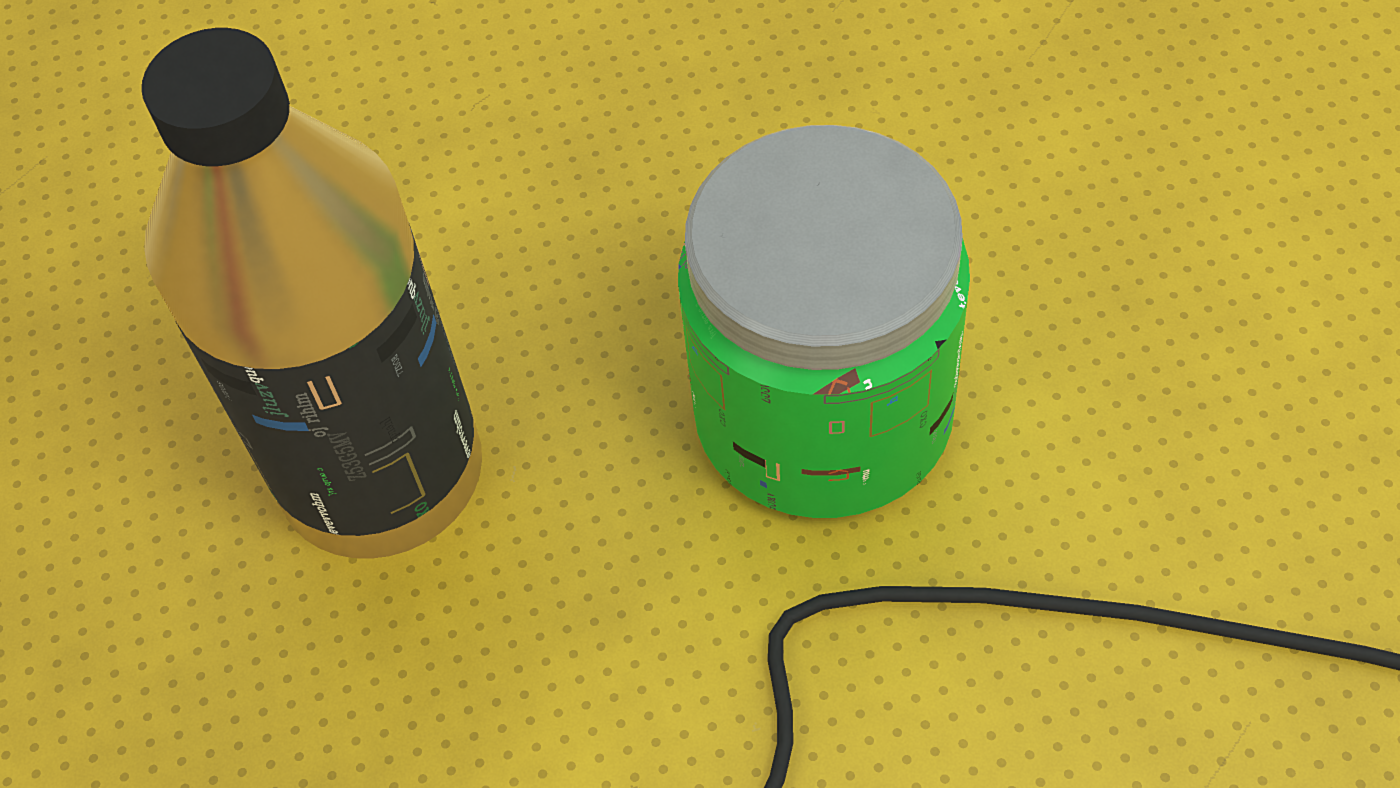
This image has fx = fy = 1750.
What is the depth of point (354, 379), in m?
0.447
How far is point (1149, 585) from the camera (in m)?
0.503
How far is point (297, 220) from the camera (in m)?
0.410
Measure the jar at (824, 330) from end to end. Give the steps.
Actual span ~ 11.4 cm
Opposite edges: (824, 125), (824, 517)
Span in pixels = 517 - 125 = 392 px
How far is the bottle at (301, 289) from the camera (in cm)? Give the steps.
Actual span ~ 6.2 cm
Opposite edges: (192, 350), (411, 230)
Span in pixels = sqrt((411 - 192)**2 + (350 - 230)**2) = 250 px
Depth = focal length * actual span / span in pixels = 1750 * 6.2 / 250 = 43.4 cm
